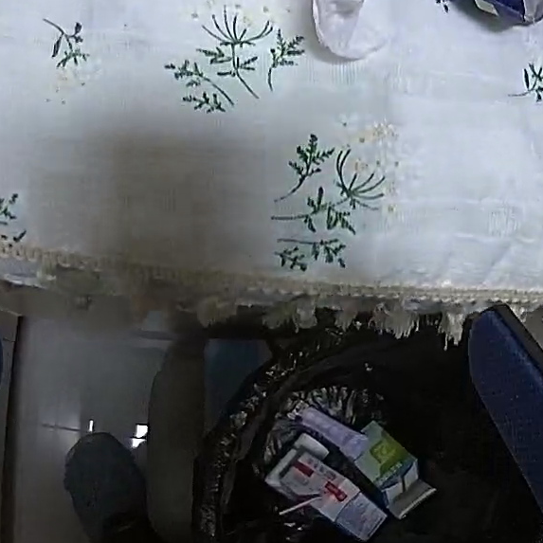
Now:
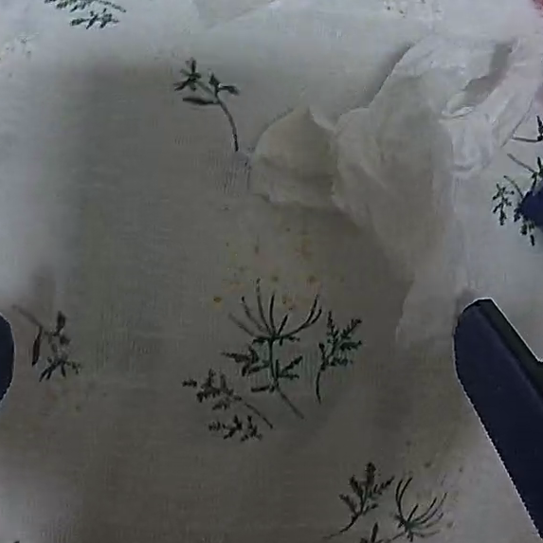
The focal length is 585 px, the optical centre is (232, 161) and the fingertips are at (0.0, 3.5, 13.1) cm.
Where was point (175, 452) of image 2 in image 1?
[154, 115]
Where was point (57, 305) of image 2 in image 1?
[76, 18]
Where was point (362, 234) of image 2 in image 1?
out of view
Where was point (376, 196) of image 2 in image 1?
out of view
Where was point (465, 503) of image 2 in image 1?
[403, 194]
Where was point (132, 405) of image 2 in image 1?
[124, 80]
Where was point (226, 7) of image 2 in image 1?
out of view
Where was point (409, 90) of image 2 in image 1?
out of view
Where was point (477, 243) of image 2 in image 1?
[396, 0]
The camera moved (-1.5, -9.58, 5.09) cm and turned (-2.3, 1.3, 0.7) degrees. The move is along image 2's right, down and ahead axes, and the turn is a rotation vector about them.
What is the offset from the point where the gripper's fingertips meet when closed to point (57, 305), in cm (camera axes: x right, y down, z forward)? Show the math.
Same point in image 1: (76, 18)
Lens distortion: noticeable, but triangulation still works here
Without the rotation = (76, 18) rotated by (2.3, -1.3, -0.7) degrees = (58, -6)
Shift in y = -6 - 305 = -311 px
Pixels from centre = -6 - 161 = -167 px
Depth = (focal length * move down - pixels from centre * move ahead) / shift = (585 * (-9.58) - (-167) * 5.09) / (-311) = (-5604.3 - (-850.03)) / (-311) = -4754.27 / (-311) = 15.3 cm
Right of the camera ~ -4.8 cm
Down from the camera ~ 4.0 cm
From the fingertips = (right, down, depth) - fingertips = (-4.8, 4.0, 15.3) - (0.0, 3.5, 13.1) = (-4.8, 0.5, 2.2) cm
Between the fingers? no
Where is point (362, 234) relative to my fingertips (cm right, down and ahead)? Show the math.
Same point in image 1: out of view, so can't triangulate
Depth by eye ~ 15.9 cm
Right of the camera = (x - centre x) * depth / focal length = (362 - 232) * 15.9 / 585 = 3.5 cm
Down from the camera = (y - centre y) * depth / focal length = (234 - 161) * 15.9 / 585 = 2.0 cm
From the fingertips = (right, down, depth) - fingertips = (3.5, 2.0, 15.9) - (0.0, 3.5, 13.1) = (3.5, -1.5, 2.8) cm
Between the fingers? no
